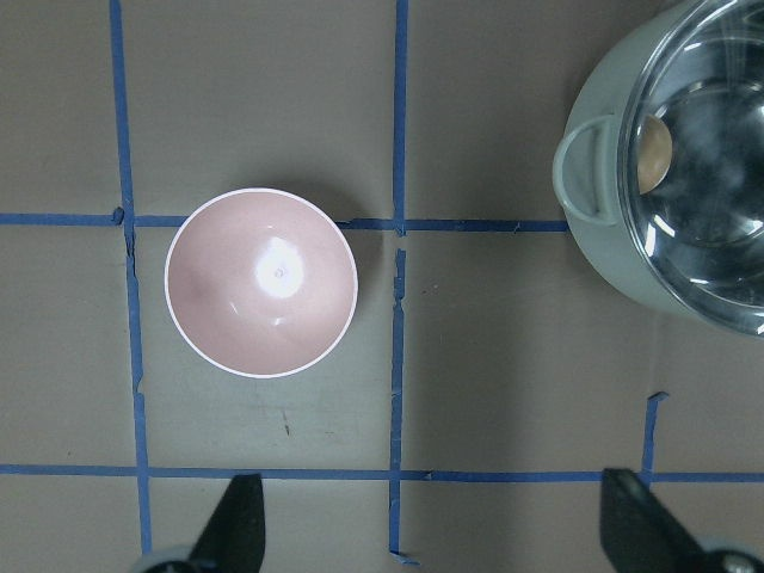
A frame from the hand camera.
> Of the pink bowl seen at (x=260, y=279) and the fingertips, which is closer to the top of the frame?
The pink bowl seen at (x=260, y=279).
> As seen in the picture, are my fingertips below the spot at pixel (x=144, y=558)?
No.
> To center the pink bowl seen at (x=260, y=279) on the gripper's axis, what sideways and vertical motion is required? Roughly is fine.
Left: 12 centimetres and up: 3 centimetres.
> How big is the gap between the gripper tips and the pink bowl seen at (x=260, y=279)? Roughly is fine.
36 centimetres.
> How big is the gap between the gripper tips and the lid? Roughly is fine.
41 centimetres.
